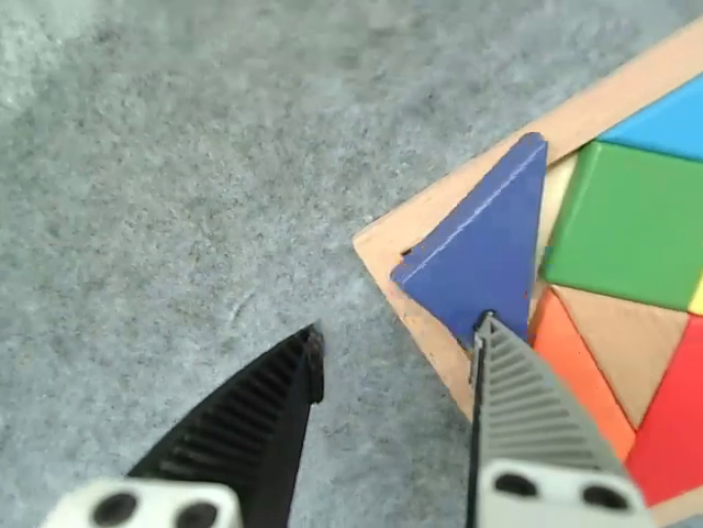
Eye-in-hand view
depth margin the spot at (x=98, y=459) over the spot at (x=160, y=238) - 2.3 centimetres
depth margin the spot at (x=376, y=466) over the spot at (x=478, y=283) - 3.8 centimetres
the blue triangle @ (x=483, y=248) depth from viewpoint - 11.6 centimetres
